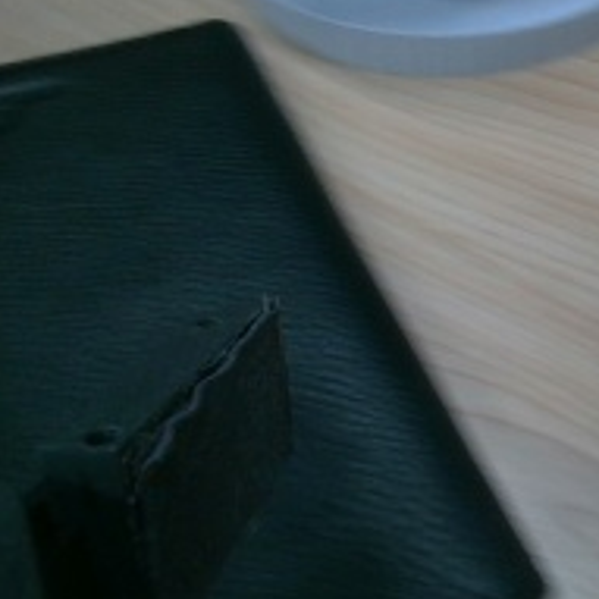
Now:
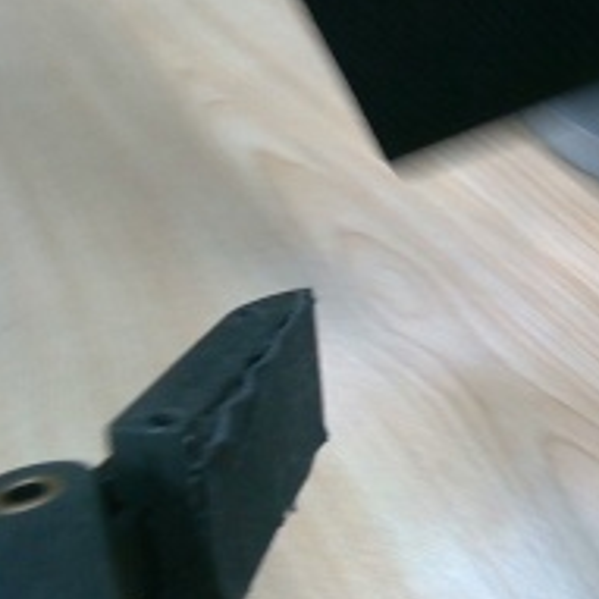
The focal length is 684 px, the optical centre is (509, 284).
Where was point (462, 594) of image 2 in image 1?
hidden
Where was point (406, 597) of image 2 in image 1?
hidden
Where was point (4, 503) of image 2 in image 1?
on the gripper
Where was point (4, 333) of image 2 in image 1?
out of view
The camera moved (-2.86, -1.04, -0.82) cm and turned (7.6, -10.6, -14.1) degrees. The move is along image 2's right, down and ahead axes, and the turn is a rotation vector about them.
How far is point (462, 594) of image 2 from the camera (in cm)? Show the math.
Match in image 1: hidden, so can't triangulate
Depth ≈ 14.7 cm
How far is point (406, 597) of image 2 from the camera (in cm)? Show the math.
Match in image 1: hidden, so can't triangulate
Depth ≈ 14.7 cm
